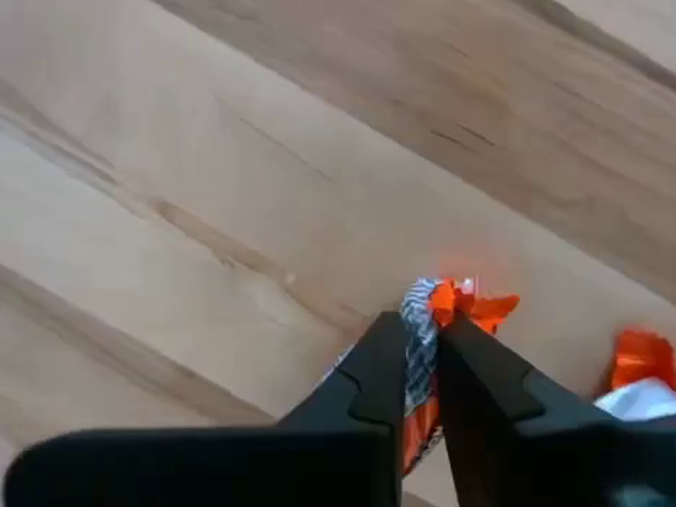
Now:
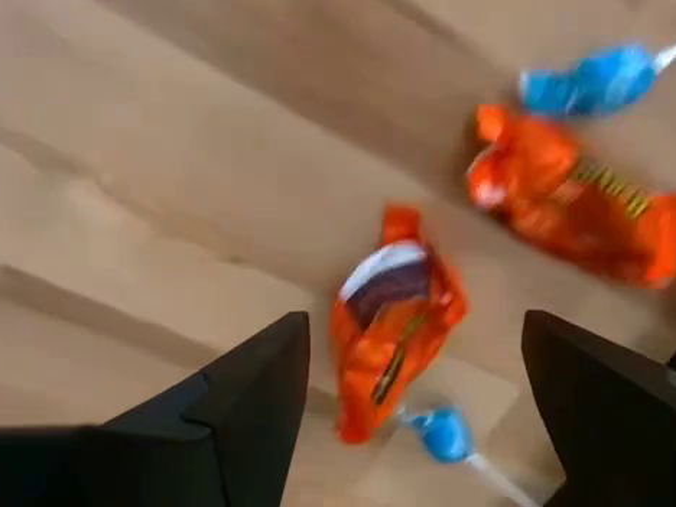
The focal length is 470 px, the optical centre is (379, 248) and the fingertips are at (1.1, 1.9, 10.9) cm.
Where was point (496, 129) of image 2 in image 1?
out of view
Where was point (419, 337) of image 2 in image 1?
out of view
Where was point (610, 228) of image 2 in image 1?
out of view
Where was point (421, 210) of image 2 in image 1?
[671, 341]
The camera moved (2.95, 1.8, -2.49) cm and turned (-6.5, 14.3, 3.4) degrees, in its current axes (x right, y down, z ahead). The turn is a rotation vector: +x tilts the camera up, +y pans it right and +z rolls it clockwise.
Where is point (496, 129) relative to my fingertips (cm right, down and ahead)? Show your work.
In image 1: out of view, so can't triangulate
Depth by eye ~ 14.4 cm
Right of the camera = (x - centre x) * depth / focal length = (496 - 379) * 14.4 / 470 = 3.6 cm
Down from the camera = (y - centre y) * depth / focal length = (129 - 248) * 14.4 / 470 = -3.6 cm
Offset = (right, down, depth) - fingertips = (3.6, -3.6, 14.4) - (1.1, 1.9, 10.9) = (2.5, -5.5, 3.5) cm
Between the fingers? no
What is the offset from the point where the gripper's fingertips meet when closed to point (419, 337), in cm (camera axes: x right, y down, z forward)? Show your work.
In image 1: out of view, so can't triangulate
Depth by eye ~ 14.7 cm
Right of the camera = (x - centre x) * depth / focal length = (419 - 379) * 14.7 / 470 = 1.3 cm
Down from the camera = (y - centre y) * depth / focal length = (337 - 248) * 14.7 / 470 = 2.8 cm
Offset = (right, down, depth) - fingertips = (1.3, 2.8, 14.7) - (1.1, 1.9, 10.9) = (0.2, 0.9, 3.8) cm
Between the fingers? no
